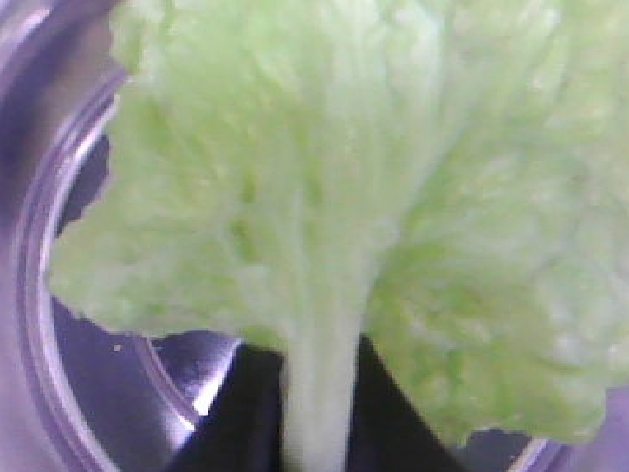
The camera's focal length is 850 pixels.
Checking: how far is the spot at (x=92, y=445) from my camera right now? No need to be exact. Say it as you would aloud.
Ten inches.
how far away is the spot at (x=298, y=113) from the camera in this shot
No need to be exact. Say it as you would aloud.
Four inches.
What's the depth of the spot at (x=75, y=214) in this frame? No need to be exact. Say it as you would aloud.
Ten inches.
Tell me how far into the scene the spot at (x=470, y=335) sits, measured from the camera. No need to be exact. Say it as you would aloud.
Five inches.
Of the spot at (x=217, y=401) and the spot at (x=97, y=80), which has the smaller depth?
The spot at (x=217, y=401).
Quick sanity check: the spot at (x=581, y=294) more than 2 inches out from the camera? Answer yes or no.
Yes.
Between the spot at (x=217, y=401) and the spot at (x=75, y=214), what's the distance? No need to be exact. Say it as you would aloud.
Six inches.
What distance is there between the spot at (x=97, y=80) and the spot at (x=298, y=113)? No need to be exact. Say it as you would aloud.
Six inches.
